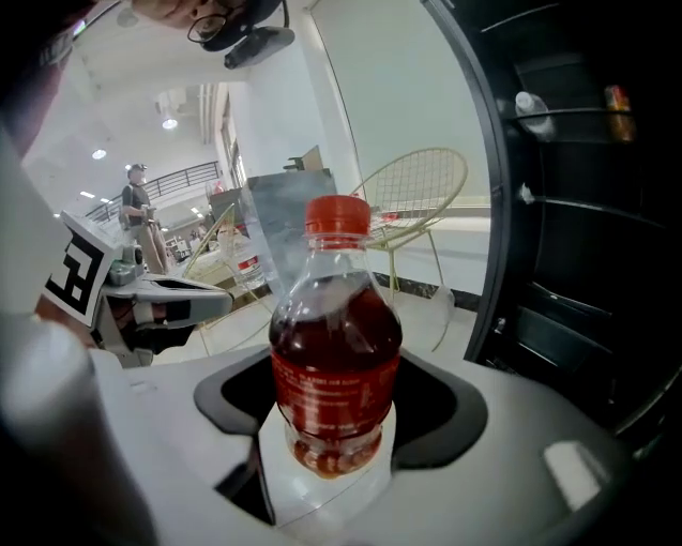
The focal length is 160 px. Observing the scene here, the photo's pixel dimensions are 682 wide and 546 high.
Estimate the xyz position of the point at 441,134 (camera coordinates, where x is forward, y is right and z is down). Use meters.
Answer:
(0.578, 0.520, -0.694)

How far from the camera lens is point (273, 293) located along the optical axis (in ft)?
4.261

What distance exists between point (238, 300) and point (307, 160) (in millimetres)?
1234

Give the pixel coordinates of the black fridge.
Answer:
[597,212]

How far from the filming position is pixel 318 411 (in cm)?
6.3

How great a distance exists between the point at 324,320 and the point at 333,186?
1051 mm

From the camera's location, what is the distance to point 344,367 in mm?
62

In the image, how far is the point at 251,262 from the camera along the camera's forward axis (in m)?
1.183

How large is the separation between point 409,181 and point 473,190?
0.369m

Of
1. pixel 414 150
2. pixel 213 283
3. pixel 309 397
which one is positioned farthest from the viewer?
pixel 213 283

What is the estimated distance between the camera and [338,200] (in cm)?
7.4

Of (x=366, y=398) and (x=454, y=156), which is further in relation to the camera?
(x=454, y=156)

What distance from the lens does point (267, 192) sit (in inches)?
27.57

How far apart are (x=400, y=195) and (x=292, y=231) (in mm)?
708

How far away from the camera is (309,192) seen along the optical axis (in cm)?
84.9

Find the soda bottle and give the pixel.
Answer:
[333, 339]

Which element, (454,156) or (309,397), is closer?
(309,397)

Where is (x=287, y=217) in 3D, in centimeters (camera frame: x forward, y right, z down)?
(79.6, -28.4, -29.3)

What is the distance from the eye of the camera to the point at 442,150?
465mm
